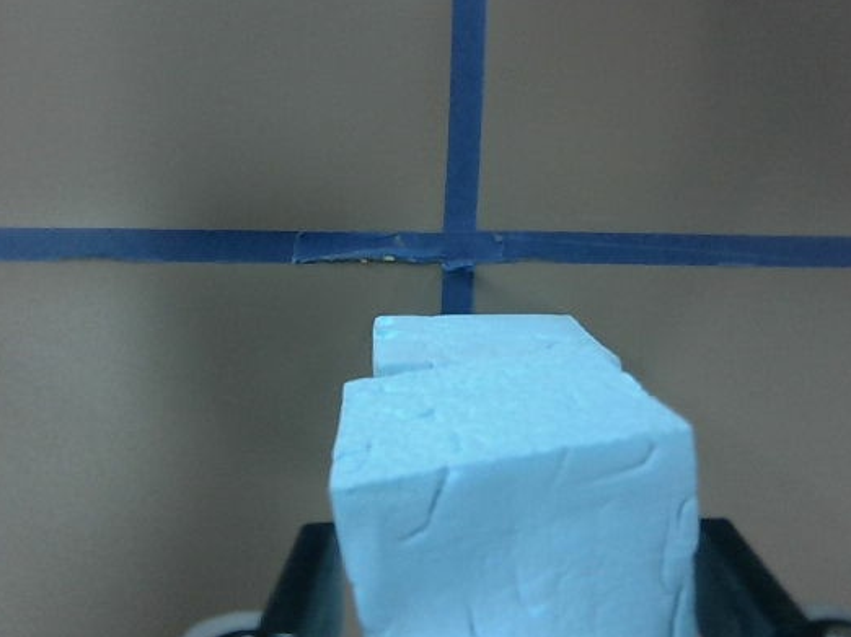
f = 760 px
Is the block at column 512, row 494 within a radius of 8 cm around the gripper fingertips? Yep.
